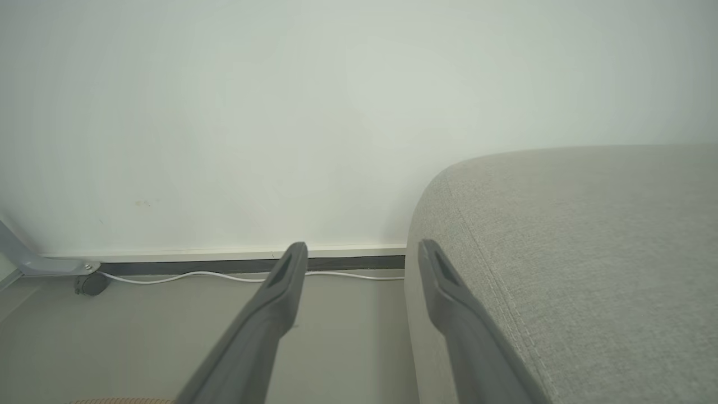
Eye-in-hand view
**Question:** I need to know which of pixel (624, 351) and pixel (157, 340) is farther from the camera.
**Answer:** pixel (157, 340)

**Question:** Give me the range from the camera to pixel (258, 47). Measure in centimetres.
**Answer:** 42.3 centimeters

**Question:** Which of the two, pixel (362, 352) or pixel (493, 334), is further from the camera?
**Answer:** pixel (362, 352)

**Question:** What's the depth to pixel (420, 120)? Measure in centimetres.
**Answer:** 48.5 centimeters

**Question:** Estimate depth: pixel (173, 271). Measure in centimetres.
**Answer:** 70.6 centimeters

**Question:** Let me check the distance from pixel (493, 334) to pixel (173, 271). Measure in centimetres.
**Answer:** 82.2 centimeters

